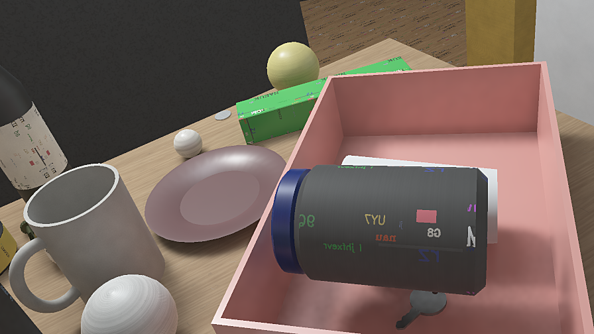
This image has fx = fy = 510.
- range the plate located at (x=214, y=193) to the jar located at (x=384, y=226) (m): 0.272
- distance from camera to the ball located at (x=187, y=143) (m): 0.579
- the plate located at (x=214, y=193) depth (m): 0.526
- closer one (the mug located at (x=86, y=236), the jar located at (x=384, y=226)): jar
- the mug located at (x=86, y=236) to pixel (x=543, y=23) dist (m): 0.804
- larger camera distance pixel (x=543, y=23) or pixel (x=97, y=170): pixel (x=543, y=23)
- depth reading for pixel (x=358, y=130) (m): 0.549
